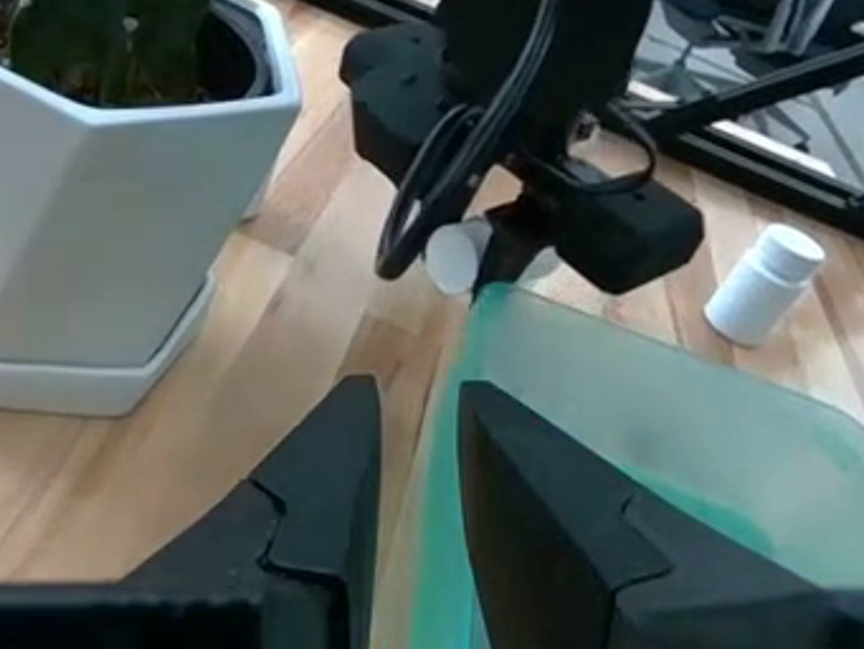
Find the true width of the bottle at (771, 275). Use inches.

1.5

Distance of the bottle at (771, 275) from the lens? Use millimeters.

481

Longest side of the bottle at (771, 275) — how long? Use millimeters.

75

